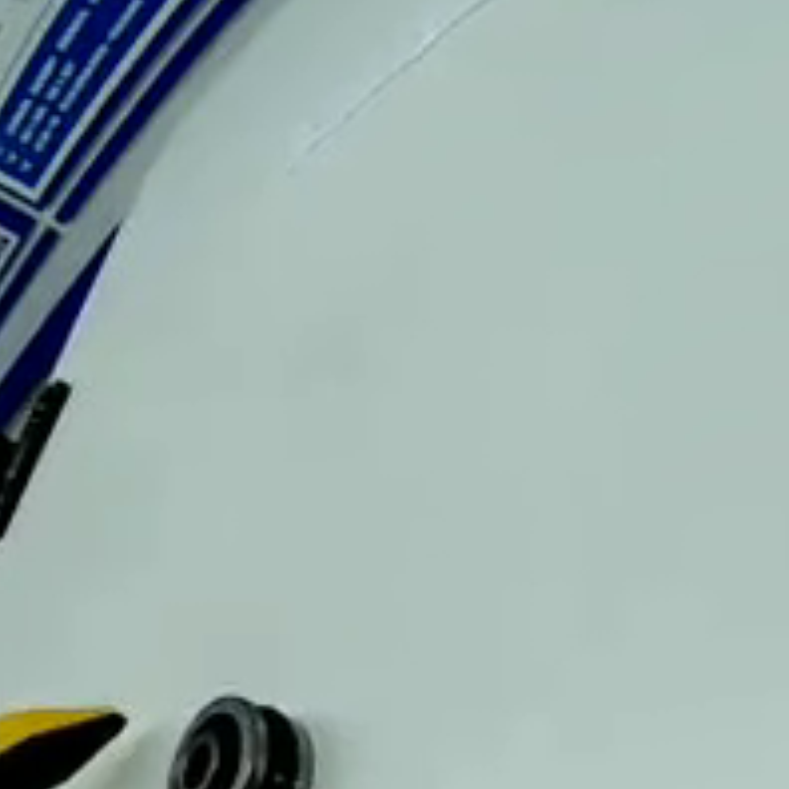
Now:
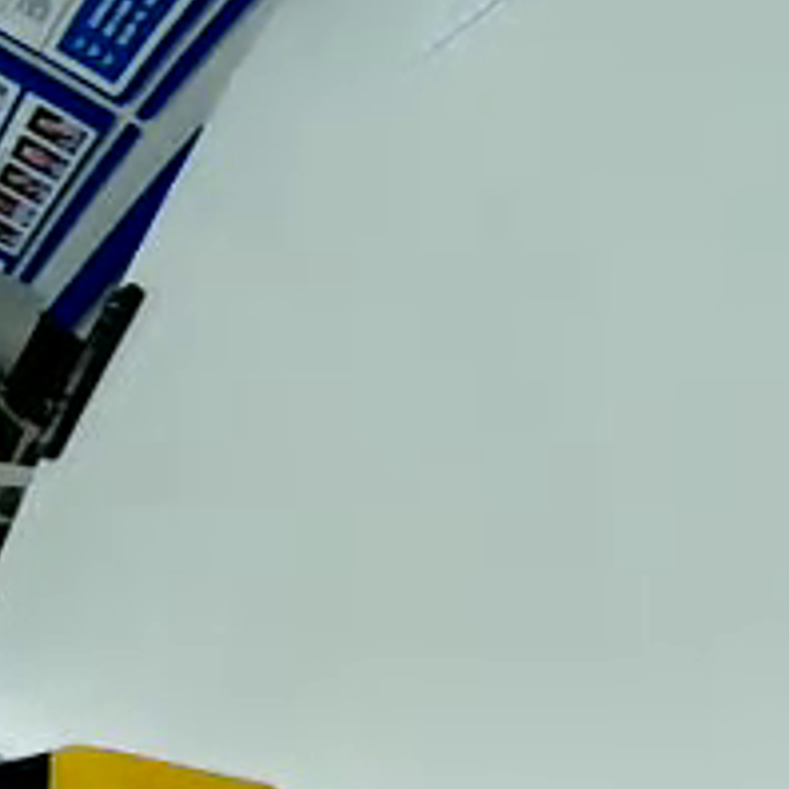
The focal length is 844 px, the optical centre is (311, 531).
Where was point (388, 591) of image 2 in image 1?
[258, 573]
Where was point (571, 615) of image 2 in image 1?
[367, 558]
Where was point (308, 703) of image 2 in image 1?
[208, 660]
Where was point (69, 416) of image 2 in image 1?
[8, 503]
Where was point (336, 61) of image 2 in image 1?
[227, 172]
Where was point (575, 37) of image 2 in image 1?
[396, 151]
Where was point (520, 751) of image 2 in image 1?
[338, 648]
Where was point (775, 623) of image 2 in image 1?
[479, 533]
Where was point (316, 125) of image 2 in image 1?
[211, 232]
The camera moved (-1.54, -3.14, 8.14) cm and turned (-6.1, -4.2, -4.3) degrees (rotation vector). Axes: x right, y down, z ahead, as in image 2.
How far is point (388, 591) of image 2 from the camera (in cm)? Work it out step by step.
Match in image 1: (258, 573)
Lens distortion: small
Without the rotation = (258, 573) rotated by (6.1, 4.2, 4.3) degrees = (320, 481)
Parallax in y = 481 − 591 = -110 px
Pixels from centre = 481 − 531 = -50 px
Depth = (focal length × move down − pixels from centre × move ahead) / parallax = (844 × (-3.14) − (-50) × 8.14) / (-110) = (-2650.16 − (-407)) / (-110) = -2243.16 / (-110) = 20.4 cm
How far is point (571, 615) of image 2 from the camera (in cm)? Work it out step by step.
Match in image 1: (367, 558)
Lens distortion: too large to triangulate
Depth by eye ≈ 15.1 cm
